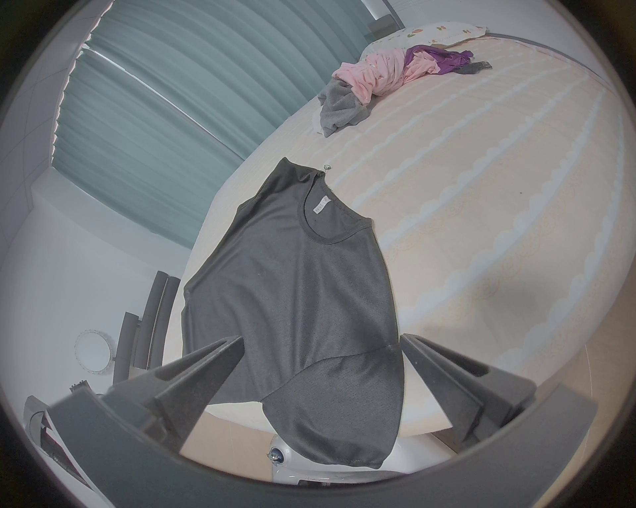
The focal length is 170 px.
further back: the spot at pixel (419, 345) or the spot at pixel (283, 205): the spot at pixel (283, 205)
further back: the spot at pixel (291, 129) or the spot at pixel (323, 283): the spot at pixel (291, 129)
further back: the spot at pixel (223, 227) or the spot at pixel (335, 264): the spot at pixel (223, 227)
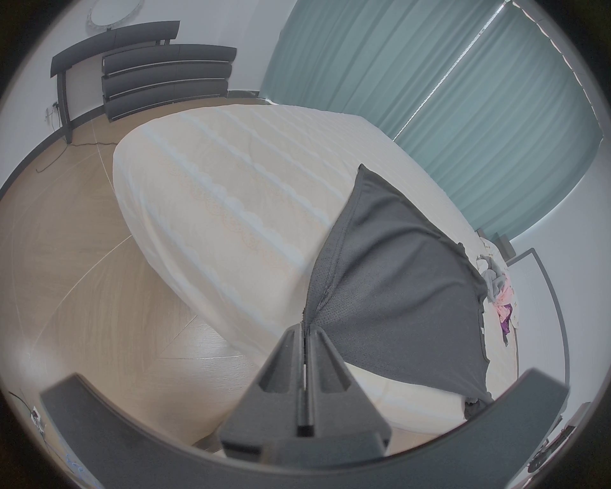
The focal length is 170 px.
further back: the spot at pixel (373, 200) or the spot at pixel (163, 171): the spot at pixel (373, 200)
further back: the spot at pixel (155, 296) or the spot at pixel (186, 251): the spot at pixel (155, 296)
